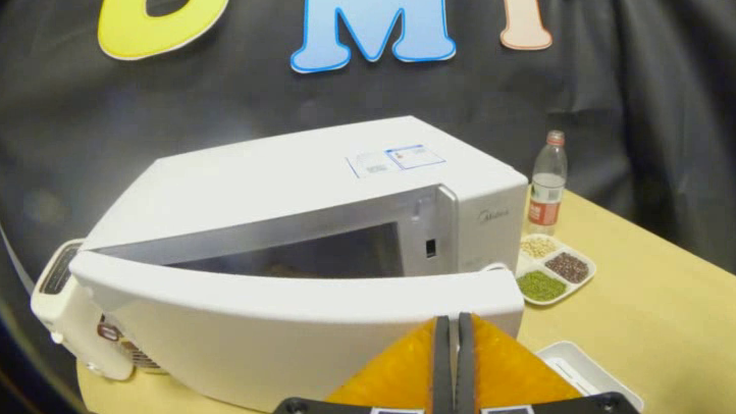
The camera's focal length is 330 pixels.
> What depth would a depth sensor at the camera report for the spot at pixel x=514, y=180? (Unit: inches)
10.6
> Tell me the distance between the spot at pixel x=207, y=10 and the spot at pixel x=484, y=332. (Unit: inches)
26.8
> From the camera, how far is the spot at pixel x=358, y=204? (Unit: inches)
10.5
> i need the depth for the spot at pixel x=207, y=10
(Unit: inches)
18.0
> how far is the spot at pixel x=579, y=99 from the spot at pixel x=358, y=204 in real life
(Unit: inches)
33.0
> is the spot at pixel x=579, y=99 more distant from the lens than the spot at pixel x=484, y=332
yes
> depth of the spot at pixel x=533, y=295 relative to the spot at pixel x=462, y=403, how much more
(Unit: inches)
14.9
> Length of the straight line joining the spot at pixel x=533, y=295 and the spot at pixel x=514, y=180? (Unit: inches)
11.6
